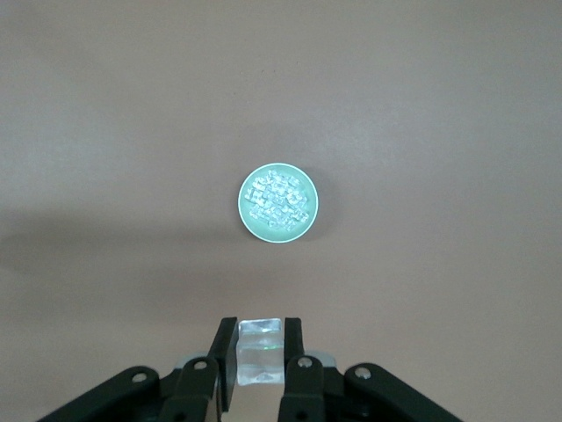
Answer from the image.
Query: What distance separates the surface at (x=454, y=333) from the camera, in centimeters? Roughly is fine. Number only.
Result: 63
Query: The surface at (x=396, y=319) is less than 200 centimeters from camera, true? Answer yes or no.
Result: yes
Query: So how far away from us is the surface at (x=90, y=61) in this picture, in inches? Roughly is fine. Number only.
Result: 24
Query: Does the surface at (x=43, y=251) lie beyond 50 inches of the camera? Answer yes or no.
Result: no
